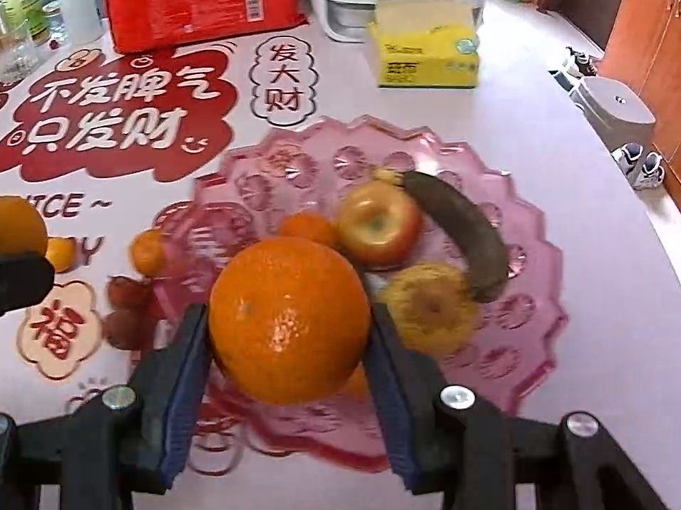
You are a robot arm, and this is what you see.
If the camera's far clipping plane were pulled steadily inward, which of the apple at (377,216) or the small orange at (290,315) would get clipped first?
A: the small orange
B: the apple
B
In a camera frame with z pointing forward, is the z-offset from the apple at (377,216) to the small orange at (290,315) negative or positive?
A: positive
B: negative
B
